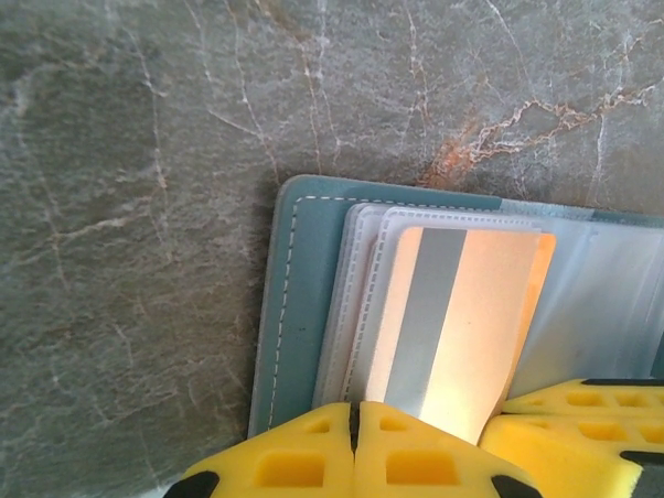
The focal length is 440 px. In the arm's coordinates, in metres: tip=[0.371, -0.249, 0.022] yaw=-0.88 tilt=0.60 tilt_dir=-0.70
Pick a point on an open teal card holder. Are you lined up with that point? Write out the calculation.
Open teal card holder: pixel (289, 309)
Spot straight below the gripper: (327, 399)
Gap right in the picture ≈ -0.009 m
Gap up in the picture ≈ 0.028 m
Picture right, in the arm's axes = (cos(yaw), sin(yaw)) = (cos(-0.88), sin(-0.88)) = (0.637, -0.771)
Picture up, in the arm's axes = (-sin(yaw), cos(yaw)) = (0.771, 0.637)
Move = gap right × picture right + gap up × picture up = -0.009 × (0.637, -0.771) + 0.028 × (0.771, 0.637) = (0.016, 0.025) m
New position = tip + move = (0.371, -0.249) + (0.016, 0.025) = (0.387, -0.224) m
Distance to move = √(0.016² + 0.025²) = 0.030 m
Lined up (within 0.02 m)? 0.030 ≥ 0.02, so no
